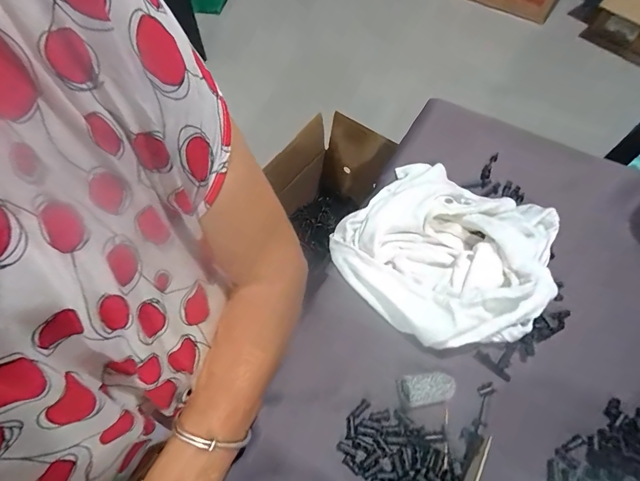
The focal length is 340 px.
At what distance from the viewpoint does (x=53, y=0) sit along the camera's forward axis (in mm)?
136

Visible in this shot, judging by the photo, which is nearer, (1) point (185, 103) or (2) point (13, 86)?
(2) point (13, 86)

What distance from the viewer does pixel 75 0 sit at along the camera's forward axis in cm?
14.0

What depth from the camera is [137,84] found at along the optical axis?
6.35 inches

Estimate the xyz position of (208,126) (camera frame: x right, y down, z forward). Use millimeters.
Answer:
(-64, -65, 195)

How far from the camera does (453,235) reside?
0.35 m

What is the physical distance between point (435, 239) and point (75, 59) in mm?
311

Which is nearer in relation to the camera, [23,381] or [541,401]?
[23,381]

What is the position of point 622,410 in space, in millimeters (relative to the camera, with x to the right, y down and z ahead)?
(260, 146, 292)

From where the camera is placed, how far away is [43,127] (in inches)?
5.72

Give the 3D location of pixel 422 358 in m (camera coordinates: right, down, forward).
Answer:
(0.094, 0.109, 0.313)

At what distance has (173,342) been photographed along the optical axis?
0.22m

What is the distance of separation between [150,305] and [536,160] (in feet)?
1.60

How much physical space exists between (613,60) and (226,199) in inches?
74.05

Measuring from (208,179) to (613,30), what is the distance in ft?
5.99

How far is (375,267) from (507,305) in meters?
0.12

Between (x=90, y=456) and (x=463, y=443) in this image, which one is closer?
(x=90, y=456)

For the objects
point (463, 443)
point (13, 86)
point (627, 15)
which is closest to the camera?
point (13, 86)

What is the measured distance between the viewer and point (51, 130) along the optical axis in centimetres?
14.6

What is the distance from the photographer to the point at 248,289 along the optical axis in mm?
268

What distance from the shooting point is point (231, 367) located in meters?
0.26

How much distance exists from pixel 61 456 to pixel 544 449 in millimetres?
344

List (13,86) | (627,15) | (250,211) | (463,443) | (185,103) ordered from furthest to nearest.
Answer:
1. (627,15)
2. (463,443)
3. (250,211)
4. (185,103)
5. (13,86)
